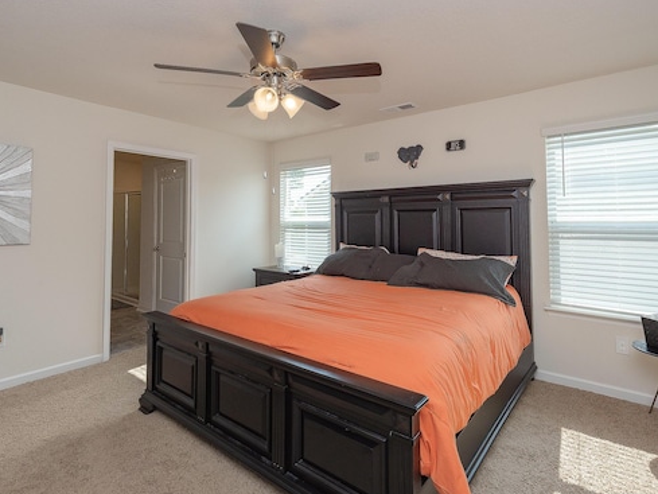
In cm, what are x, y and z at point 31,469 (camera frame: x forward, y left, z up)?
(197, 167, -125)

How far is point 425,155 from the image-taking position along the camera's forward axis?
4.02 m

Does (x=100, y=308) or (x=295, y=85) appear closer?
(x=295, y=85)

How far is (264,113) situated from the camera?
89.9 inches

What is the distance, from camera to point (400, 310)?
238cm

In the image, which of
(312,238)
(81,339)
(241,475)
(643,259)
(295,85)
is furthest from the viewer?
(312,238)

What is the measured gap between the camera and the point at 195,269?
449 cm

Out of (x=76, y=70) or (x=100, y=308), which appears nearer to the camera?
(x=76, y=70)

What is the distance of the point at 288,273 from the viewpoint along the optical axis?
174 inches

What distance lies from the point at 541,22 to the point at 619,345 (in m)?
2.49

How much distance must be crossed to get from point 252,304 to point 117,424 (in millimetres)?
1224

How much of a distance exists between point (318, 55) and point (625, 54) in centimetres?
219

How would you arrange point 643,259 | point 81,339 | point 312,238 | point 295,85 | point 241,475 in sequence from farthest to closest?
1. point 312,238
2. point 81,339
3. point 643,259
4. point 295,85
5. point 241,475

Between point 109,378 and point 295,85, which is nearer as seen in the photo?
point 295,85

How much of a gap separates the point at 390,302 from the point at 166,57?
2.40 metres

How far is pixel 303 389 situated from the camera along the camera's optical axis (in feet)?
5.74

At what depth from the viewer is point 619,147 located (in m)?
3.05

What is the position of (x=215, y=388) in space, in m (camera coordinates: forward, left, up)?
(2.19, 0.69, -0.86)

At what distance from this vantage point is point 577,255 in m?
3.23

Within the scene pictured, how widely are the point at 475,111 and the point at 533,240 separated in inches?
54.3

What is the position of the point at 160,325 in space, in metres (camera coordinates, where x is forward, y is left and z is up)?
(2.51, 1.18, -0.55)

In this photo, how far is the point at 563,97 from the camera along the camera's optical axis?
326cm

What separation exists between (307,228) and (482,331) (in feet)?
10.3
